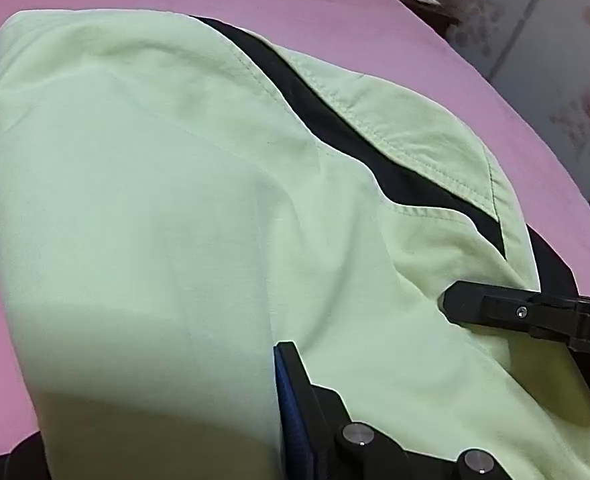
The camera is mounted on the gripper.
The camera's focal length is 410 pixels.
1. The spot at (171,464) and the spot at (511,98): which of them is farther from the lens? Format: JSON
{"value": "spot at (511,98)"}
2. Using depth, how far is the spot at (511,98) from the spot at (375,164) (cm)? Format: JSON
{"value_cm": 171.7}
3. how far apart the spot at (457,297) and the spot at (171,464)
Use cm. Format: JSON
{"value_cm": 17.0}
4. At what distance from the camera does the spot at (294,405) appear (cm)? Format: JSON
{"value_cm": 9.0}
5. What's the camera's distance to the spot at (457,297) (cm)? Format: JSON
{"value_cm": 19.9}
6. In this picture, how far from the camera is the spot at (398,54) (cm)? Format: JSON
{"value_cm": 78.0}
